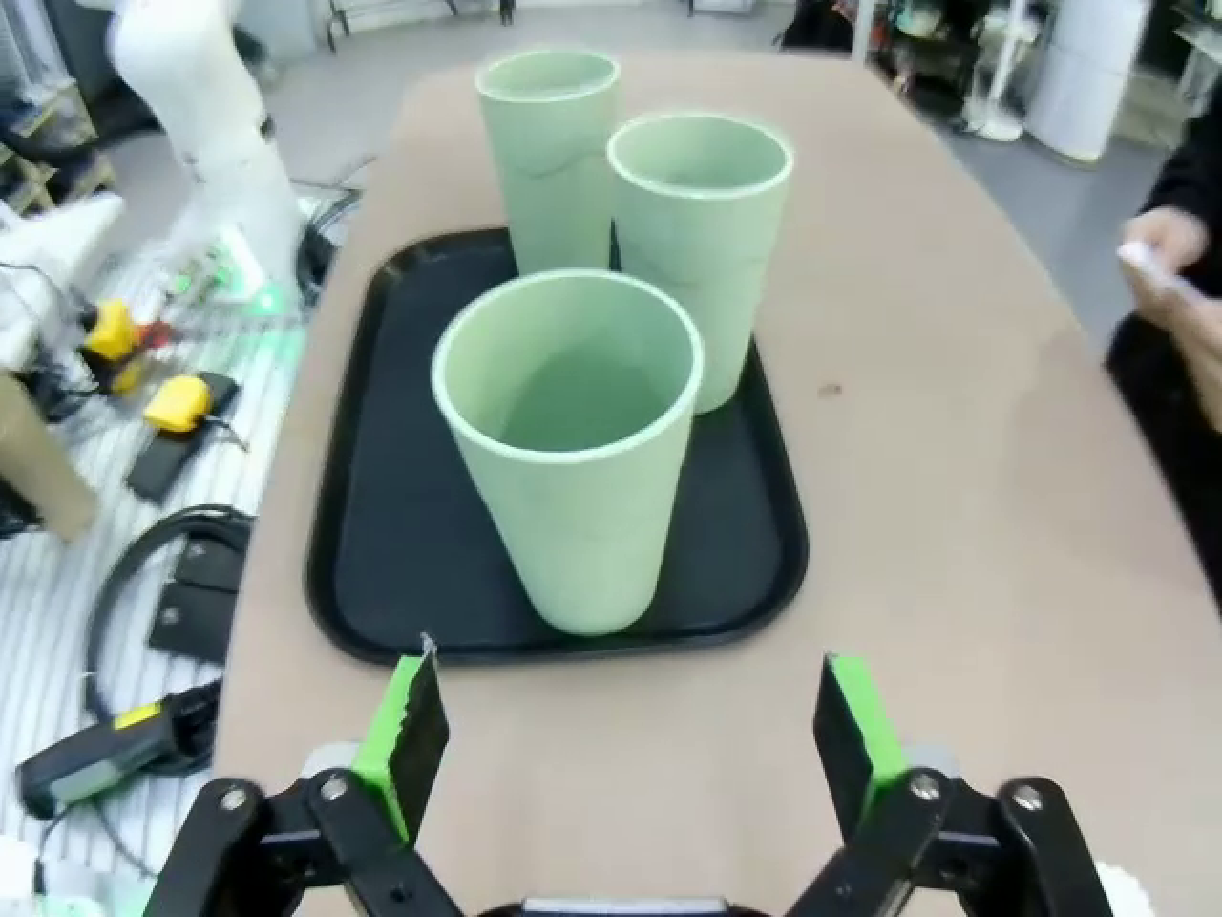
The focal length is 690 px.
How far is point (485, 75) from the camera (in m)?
0.365
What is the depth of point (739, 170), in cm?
33.4
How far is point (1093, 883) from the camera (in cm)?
6.4
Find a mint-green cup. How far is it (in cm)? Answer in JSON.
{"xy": [711, 253], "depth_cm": 30.3}
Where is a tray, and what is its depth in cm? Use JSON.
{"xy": [405, 562], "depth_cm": 35.6}
